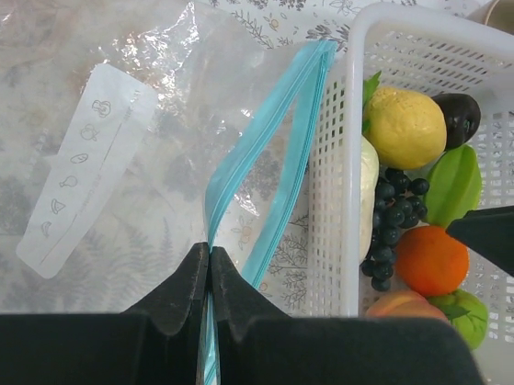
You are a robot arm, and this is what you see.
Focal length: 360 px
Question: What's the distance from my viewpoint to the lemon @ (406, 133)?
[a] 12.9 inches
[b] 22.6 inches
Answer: [a] 12.9 inches

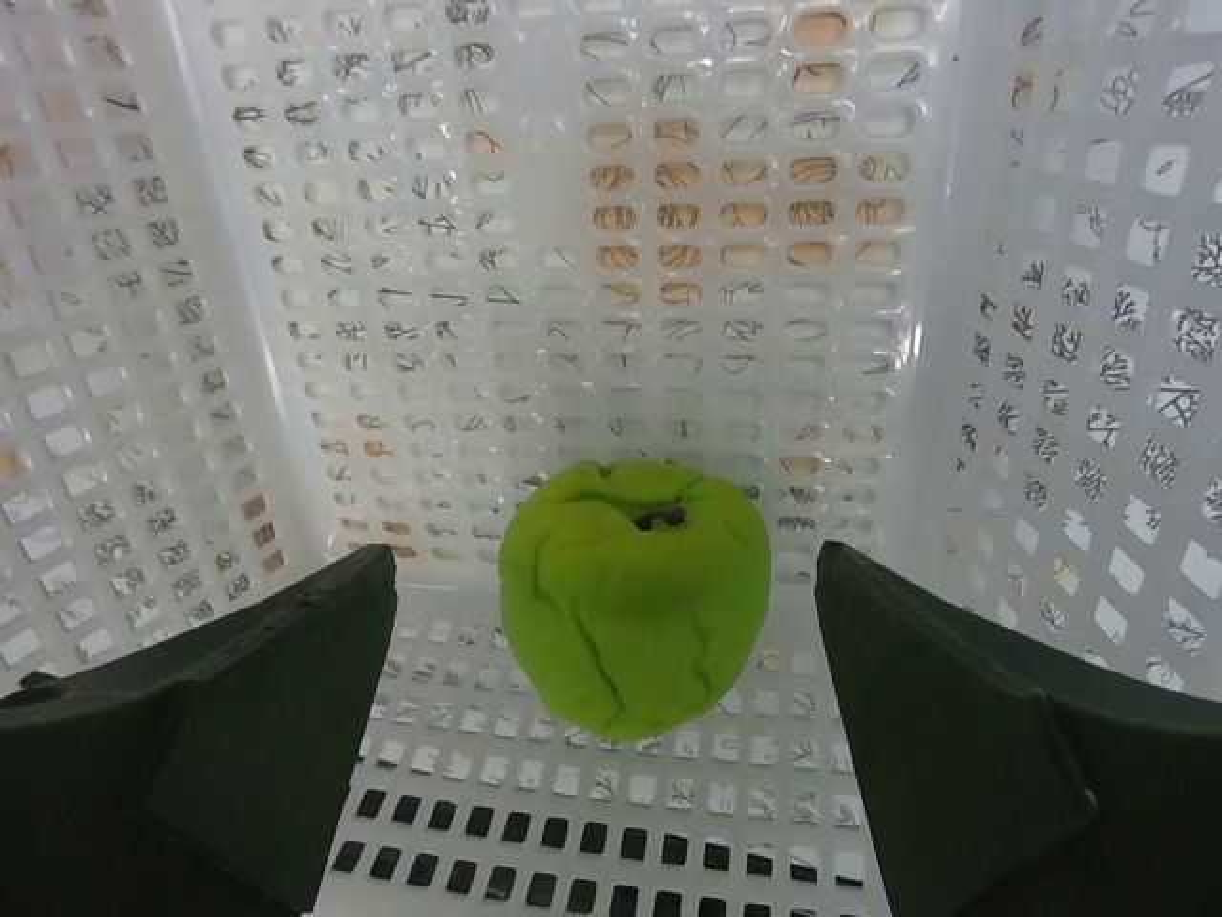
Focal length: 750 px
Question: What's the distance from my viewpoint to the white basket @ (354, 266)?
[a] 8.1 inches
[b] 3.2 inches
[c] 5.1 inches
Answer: [a] 8.1 inches

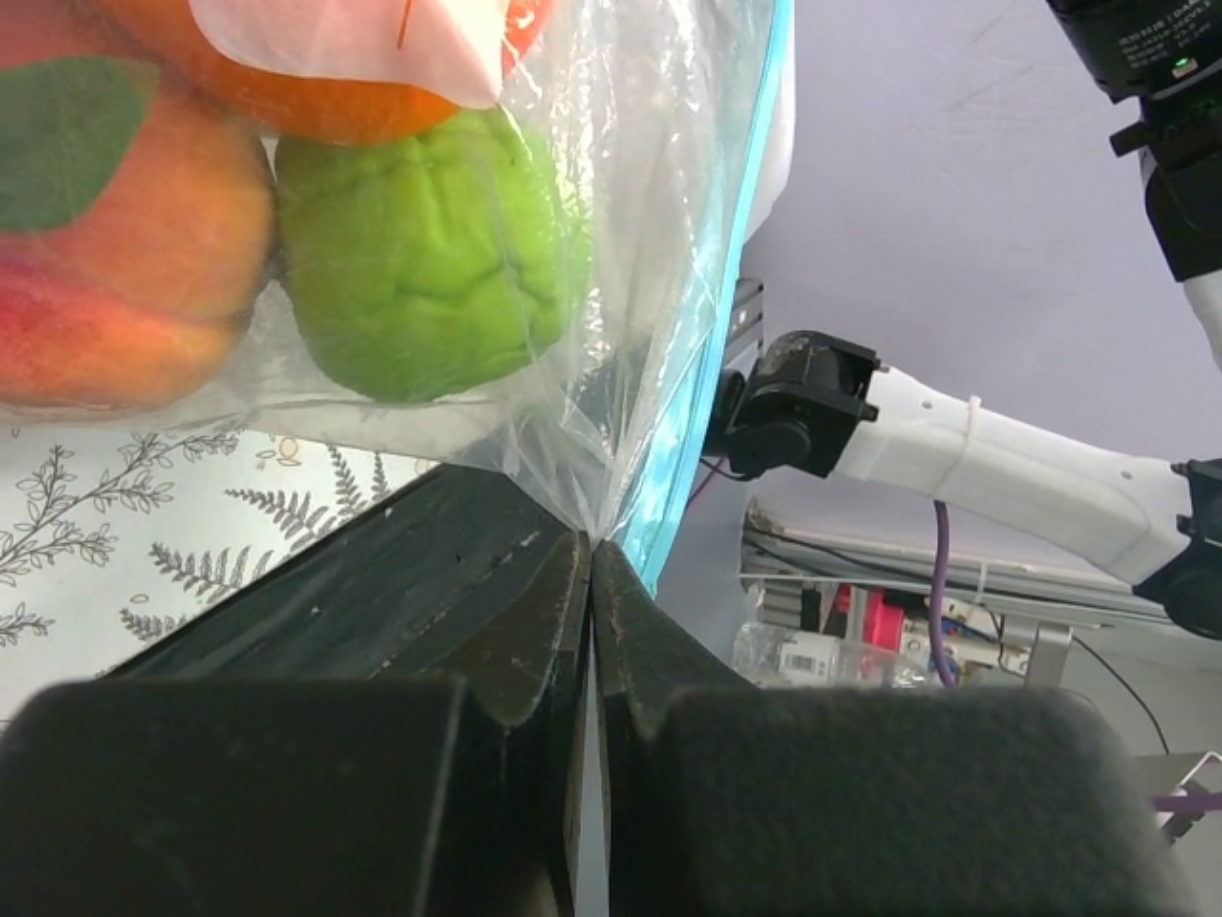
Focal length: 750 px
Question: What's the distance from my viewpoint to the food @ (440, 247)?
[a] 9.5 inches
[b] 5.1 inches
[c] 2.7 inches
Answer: [b] 5.1 inches

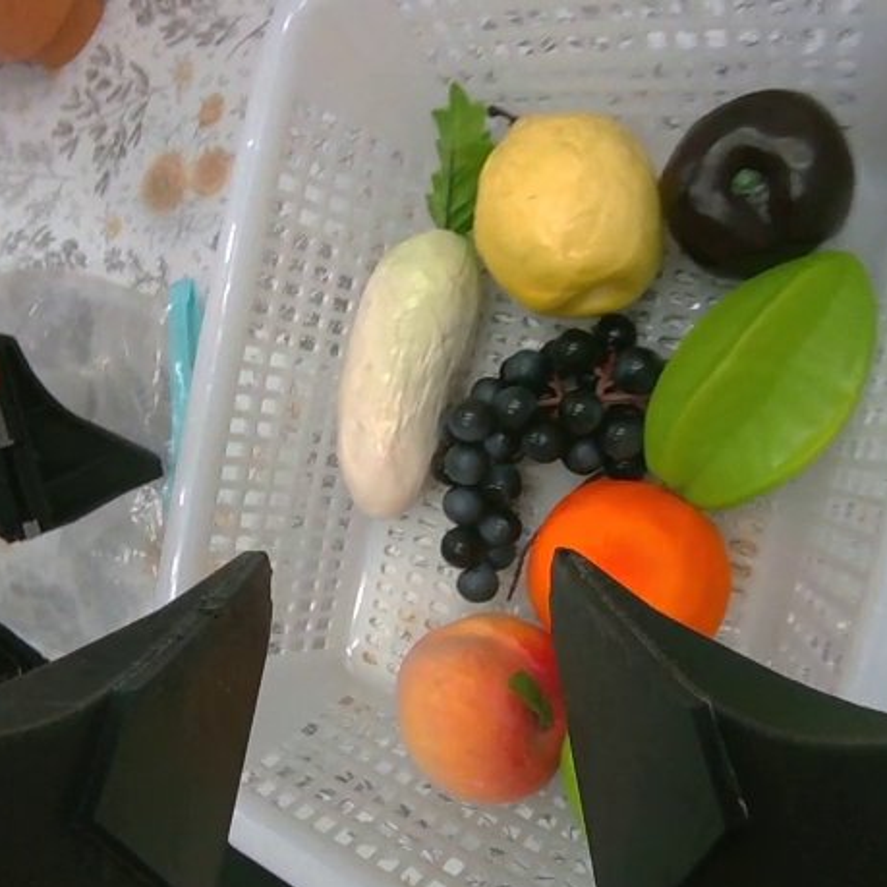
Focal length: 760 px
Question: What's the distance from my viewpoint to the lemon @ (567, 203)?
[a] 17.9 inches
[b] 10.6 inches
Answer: [b] 10.6 inches

